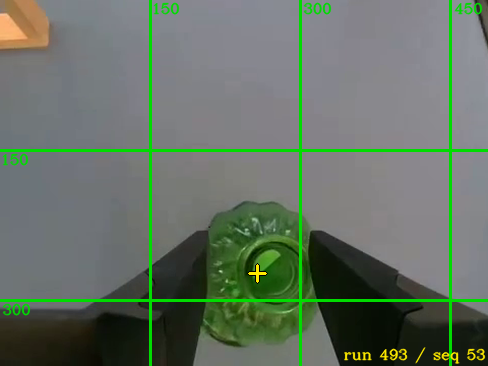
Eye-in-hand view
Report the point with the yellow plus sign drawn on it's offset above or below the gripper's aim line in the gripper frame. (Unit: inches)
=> 0.4in down
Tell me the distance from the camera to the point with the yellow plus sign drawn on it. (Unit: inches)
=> about 4.3in
